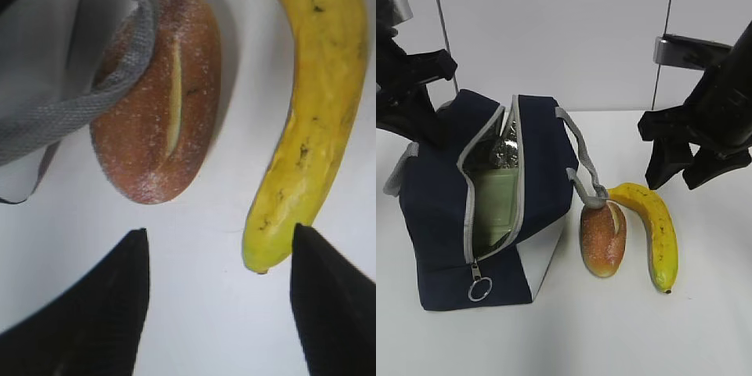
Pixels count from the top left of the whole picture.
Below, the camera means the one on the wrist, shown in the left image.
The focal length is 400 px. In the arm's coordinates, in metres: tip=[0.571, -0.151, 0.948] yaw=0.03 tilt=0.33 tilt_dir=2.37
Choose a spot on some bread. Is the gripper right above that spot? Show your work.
Bread: at (163, 104)
Spot straight below the gripper: (263, 173)
Gap right in the image ≈ -0.050 m
Gap up in the image ≈ 0.043 m
Image right, in the arm's axes = (cos(yaw), sin(yaw)) = (cos(0.03), sin(0.03)) = (1.000, 0.030)
Image up, in the arm's axes = (-sin(yaw), cos(yaw)) = (-0.030, 1.000)
Move = gap right × image right + gap up × image up = -0.050 × (1.000, 0.030) + 0.043 × (-0.030, 1.000) = (-0.051, 0.041) m
Target = tip + move = (0.571, -0.151) + (-0.051, 0.041) = (0.520, -0.110) m
Length of the move = √((-0.051)² + 0.041²) = 0.065 m
Lined up (within 0.02 m)? 0.065 ≥ 0.02, so no
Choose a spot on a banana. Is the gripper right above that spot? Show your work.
Banana: at (320, 114)
Spot straight below the gripper: (263, 173)
Gap right in the image ≈ 0.031 m
Gap up in the image ≈ 0.037 m
Image right, in the arm's axes = (cos(yaw), sin(yaw)) = (cos(0.03), sin(0.03)) = (1.000, 0.030)
Image up, in the arm's axes = (-sin(yaw), cos(yaw)) = (-0.030, 1.000)
Move = gap right × image right + gap up × image up = 0.031 × (1.000, 0.030) + 0.037 × (-0.030, 1.000) = (0.030, 0.038) m
Target = tip + move = (0.571, -0.151) + (0.030, 0.038) = (0.601, -0.113) m
Length of the move = √(0.030² + 0.038²) = 0.048 m
Lined up (within 0.02 m)? 0.048 ≥ 0.02, so no
